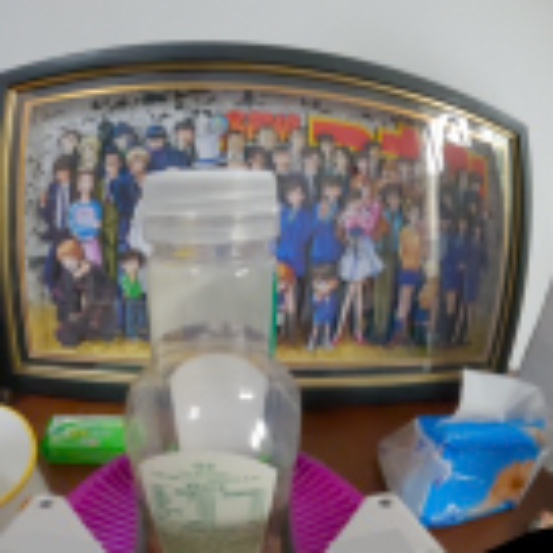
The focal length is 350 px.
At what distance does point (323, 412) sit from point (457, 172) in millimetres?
296

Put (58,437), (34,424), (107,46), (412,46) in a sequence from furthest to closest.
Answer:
(412,46) → (107,46) → (34,424) → (58,437)

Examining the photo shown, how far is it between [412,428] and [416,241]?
18.5 centimetres

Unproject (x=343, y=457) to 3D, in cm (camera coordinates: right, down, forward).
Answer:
(6.5, 15.7, 28.3)

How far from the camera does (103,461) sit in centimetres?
23.4

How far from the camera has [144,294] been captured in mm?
304

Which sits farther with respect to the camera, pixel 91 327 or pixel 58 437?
pixel 91 327

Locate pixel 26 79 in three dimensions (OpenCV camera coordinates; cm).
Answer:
(-22.4, -20.0, 23.5)

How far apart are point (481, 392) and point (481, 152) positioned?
0.921 feet

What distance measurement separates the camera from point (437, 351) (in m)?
0.37

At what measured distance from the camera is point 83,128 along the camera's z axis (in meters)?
0.28

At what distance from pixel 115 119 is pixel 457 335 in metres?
0.42

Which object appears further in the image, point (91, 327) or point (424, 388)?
point (424, 388)

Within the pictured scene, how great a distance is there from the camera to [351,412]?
345 millimetres

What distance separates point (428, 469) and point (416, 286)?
193 mm

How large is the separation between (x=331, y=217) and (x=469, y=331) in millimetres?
220

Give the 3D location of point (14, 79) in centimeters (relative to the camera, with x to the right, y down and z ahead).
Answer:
(-23.8, -20.3, 23.0)

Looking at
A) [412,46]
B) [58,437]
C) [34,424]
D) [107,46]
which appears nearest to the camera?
[58,437]

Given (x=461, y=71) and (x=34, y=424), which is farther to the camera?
(x=461, y=71)

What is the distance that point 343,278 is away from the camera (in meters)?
0.33

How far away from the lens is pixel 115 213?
0.29 metres

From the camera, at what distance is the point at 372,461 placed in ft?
0.92

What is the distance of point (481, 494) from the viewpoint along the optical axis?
0.21m
